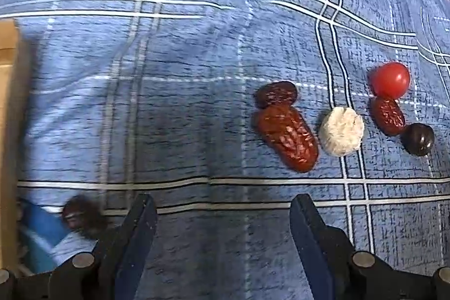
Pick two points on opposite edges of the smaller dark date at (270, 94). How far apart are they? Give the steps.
Real size: about 2.8 cm
Edges: (254, 97), (298, 91)
Apparent size = sqrt((298 - 254)^2 + (97 - 91)^2) = 44 px
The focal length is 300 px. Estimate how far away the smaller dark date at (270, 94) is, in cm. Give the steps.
Depth = focal length * real size / apparent size = 300 * 2.8 / 44 = 19.1 cm
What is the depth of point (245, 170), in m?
0.178
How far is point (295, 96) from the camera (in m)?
0.192
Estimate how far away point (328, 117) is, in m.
0.182
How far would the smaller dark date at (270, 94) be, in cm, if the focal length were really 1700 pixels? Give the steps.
Depth = focal length * real size / apparent size = 1700 * 2.8 / 44 = 108.2 cm
